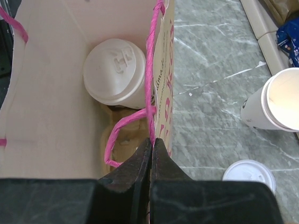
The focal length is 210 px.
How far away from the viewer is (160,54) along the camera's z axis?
14.4 cm

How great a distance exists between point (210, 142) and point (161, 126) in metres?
0.266

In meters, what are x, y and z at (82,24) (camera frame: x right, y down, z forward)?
(-0.079, -0.103, 0.252)

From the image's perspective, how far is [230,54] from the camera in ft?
1.370

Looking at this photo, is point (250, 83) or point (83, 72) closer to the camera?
point (83, 72)

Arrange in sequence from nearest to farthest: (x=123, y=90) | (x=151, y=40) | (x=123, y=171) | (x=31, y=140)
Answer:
(x=123, y=171) → (x=151, y=40) → (x=31, y=140) → (x=123, y=90)

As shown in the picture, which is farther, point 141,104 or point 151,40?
point 141,104

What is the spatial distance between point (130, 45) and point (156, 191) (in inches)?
9.99

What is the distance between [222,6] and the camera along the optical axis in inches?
17.16

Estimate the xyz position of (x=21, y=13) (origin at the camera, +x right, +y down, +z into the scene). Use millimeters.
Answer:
(-104, -80, 176)

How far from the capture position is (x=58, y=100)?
225 millimetres

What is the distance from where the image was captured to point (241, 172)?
368mm

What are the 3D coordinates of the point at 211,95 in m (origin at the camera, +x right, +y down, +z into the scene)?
(0.122, -0.032, 0.404)

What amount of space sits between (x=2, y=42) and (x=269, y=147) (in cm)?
55.9

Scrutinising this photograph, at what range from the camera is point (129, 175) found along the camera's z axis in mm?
82

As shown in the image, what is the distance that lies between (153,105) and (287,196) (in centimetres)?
38.4

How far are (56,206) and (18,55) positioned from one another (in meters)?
0.183

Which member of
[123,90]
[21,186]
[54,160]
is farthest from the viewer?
[123,90]

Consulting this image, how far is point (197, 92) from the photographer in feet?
1.333

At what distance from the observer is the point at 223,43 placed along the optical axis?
42.2cm

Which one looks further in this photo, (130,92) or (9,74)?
(9,74)

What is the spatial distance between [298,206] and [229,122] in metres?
0.199

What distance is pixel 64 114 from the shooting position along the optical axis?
234mm
